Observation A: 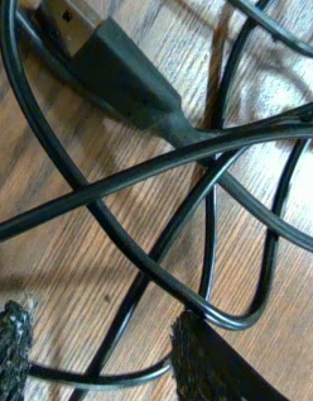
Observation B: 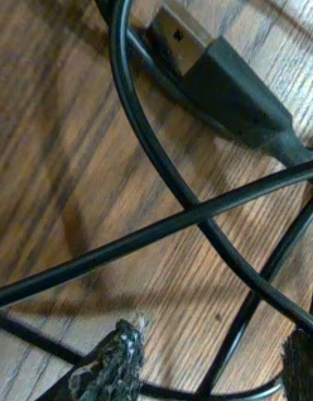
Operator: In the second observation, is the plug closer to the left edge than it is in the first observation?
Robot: No.
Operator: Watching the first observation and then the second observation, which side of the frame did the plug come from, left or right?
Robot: Left.
